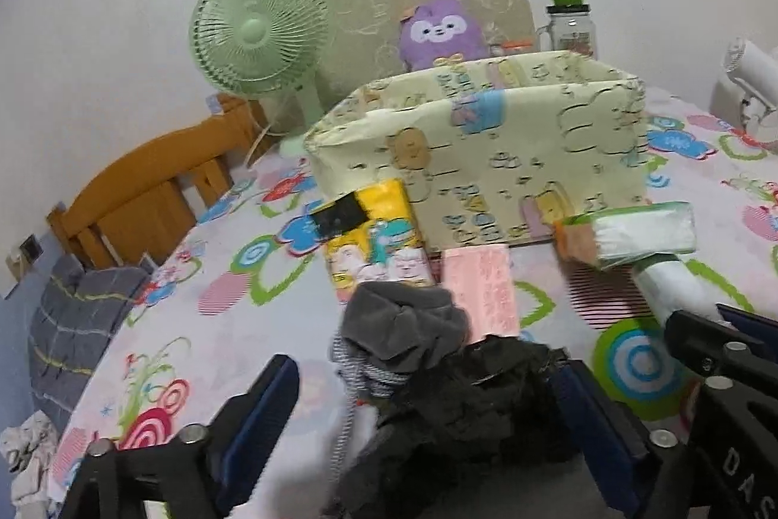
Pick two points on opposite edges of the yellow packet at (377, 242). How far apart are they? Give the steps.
Real size ≈ 4.9 cm
Edge pixels: (326, 259), (417, 230)
Apparent size = sqrt((417 - 326)^2 + (259 - 230)^2) = 96 px
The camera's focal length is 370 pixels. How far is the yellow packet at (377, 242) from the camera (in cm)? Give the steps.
Distance from the camera = focal length * real size / apparent size = 370 * 4.9 / 96 = 18.9 cm
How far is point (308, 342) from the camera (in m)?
0.205
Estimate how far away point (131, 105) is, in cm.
60.2
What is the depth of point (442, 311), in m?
0.136
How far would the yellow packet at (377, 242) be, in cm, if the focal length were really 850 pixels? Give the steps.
Distance from the camera = focal length * real size / apparent size = 850 * 4.9 / 96 = 43.4 cm
